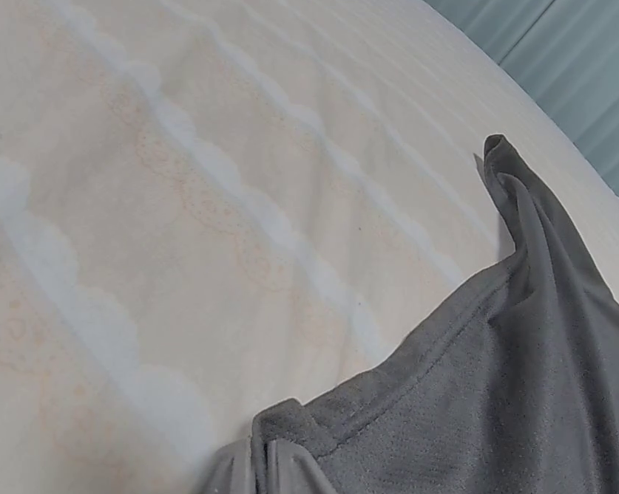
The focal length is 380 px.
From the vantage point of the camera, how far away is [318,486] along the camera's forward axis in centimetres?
7.0

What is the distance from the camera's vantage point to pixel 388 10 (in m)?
0.612

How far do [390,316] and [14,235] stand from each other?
0.446ft

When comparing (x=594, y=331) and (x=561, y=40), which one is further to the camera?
(x=561, y=40)

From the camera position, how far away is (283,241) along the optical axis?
0.475ft

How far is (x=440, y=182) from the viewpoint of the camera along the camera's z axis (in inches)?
10.02

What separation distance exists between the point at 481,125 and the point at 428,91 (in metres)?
0.083

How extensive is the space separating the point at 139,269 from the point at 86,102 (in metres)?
0.076

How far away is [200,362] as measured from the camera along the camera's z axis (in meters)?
0.102

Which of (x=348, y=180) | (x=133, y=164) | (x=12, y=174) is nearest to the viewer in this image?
(x=12, y=174)

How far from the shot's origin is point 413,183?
0.232 meters

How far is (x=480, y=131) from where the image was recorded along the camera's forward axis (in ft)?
1.304

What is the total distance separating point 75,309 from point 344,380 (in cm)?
8.6

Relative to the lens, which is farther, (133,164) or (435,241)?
(435,241)

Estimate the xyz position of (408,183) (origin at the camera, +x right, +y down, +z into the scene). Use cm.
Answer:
(6.0, -3.8, 22.9)

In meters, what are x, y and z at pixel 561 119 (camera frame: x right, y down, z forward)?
(0.977, -0.487, 1.312)

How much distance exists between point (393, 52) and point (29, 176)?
411 millimetres

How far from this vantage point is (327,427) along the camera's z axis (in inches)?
4.12

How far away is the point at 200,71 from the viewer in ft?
0.593

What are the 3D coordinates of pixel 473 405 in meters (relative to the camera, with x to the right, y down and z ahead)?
(0.069, 0.065, 0.148)

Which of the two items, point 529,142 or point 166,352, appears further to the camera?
point 529,142

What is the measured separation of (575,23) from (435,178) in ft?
4.809

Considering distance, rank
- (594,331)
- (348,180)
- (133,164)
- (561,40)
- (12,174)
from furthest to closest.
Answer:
(561,40) → (594,331) → (348,180) → (133,164) → (12,174)
